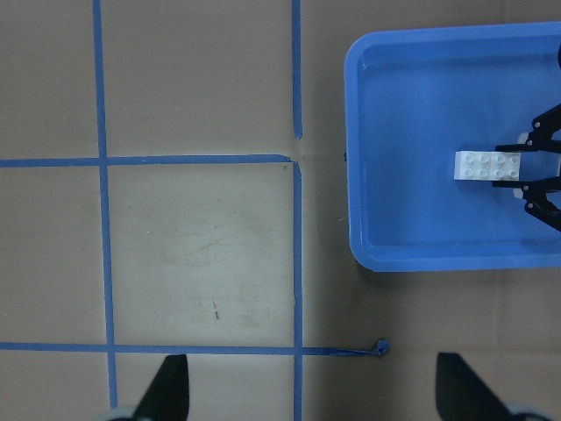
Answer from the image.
Say the depth of the white block near (474,166).
Answer:
18.0 inches
Up or down, in the image from the gripper's camera, to point the fingers at the blue tray near (431,94)?
Answer:
Up
If I want the fingers aimed exactly at the white block near (474,166), how do I shift them without going forward?
Answer:
Right by 7.9 inches / up by 3.0 inches
